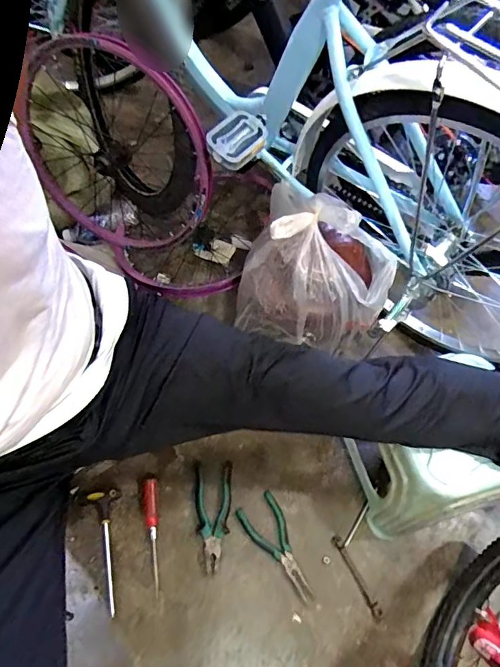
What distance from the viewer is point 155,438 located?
61.8 centimetres

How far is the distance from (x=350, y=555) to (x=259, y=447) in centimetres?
25.8

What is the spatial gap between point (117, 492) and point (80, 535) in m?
0.092

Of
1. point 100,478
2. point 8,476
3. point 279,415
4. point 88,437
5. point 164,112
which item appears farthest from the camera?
point 164,112

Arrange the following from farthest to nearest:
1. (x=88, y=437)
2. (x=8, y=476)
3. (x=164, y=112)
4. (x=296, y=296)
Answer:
(x=164, y=112) → (x=296, y=296) → (x=88, y=437) → (x=8, y=476)

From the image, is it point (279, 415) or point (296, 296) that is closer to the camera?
point (279, 415)

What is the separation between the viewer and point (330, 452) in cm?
92.7

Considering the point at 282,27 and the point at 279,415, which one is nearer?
the point at 279,415

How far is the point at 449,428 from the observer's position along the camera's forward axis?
67.1 centimetres

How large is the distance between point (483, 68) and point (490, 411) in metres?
0.440

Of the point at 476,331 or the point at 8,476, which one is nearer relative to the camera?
the point at 8,476

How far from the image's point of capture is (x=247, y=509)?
33.52 inches

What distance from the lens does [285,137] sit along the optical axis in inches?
36.34

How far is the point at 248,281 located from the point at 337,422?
0.288 m

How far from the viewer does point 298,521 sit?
85.5cm

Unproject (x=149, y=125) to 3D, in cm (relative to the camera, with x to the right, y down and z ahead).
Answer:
(-28.4, -58.6, 126.7)

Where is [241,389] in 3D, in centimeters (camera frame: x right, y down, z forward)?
(-1.2, 7.7, 61.6)

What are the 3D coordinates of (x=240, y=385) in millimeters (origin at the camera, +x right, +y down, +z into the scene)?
(-12, 70, 610)

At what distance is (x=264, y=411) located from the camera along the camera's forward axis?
2.131ft

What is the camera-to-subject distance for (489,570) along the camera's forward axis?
0.774m

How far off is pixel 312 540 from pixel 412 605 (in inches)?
7.89

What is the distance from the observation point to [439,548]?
84.5cm

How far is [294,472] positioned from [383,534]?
0.644 feet
